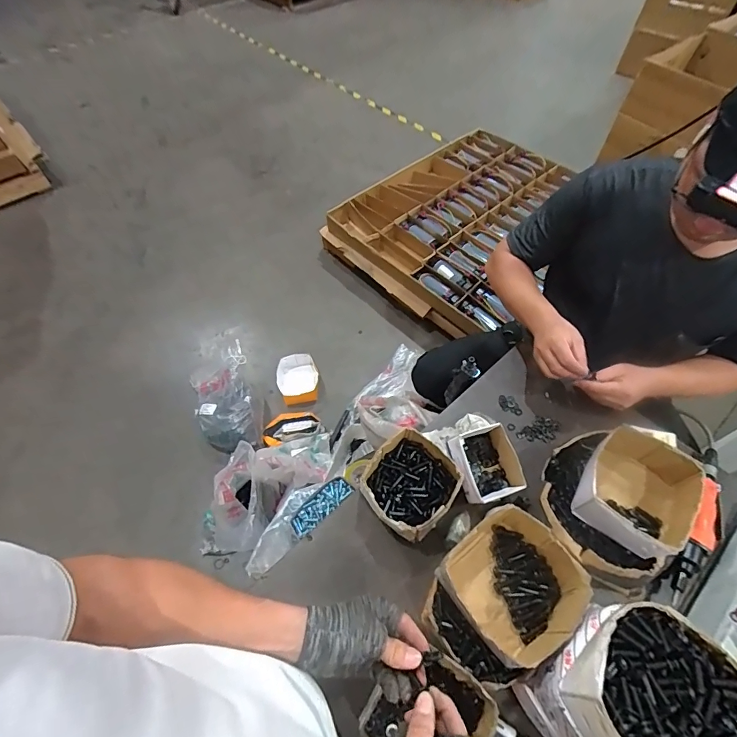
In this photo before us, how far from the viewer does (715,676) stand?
1.269ft

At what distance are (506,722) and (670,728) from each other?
0.869 feet

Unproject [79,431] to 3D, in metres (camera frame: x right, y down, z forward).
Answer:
(-1.119, 0.244, 1.588)

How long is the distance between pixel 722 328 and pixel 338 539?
83.0 cm

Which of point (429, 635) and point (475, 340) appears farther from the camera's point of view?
point (475, 340)

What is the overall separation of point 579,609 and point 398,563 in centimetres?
26.8

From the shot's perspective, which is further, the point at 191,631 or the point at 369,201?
the point at 369,201

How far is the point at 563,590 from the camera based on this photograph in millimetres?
553

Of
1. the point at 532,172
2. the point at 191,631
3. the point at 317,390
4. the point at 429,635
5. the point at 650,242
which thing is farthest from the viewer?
the point at 532,172

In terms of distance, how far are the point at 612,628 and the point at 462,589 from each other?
200 millimetres

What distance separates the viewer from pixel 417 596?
0.635 meters

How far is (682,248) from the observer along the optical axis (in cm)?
76.5

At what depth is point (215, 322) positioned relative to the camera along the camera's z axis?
1.709 metres

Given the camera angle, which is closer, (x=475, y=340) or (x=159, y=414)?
(x=475, y=340)

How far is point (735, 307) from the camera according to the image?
0.768 meters

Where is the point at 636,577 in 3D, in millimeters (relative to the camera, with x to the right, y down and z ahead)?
(385, 300, 588)

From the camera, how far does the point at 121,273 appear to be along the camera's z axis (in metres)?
1.619

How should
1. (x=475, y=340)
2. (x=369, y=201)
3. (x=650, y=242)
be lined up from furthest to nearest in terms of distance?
(x=369, y=201)
(x=475, y=340)
(x=650, y=242)

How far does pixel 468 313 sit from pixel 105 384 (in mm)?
1431

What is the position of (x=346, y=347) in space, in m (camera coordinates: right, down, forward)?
(-0.094, -0.087, 1.729)

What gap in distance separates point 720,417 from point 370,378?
51.38 inches

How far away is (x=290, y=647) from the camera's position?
1.391ft

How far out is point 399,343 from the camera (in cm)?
165.9
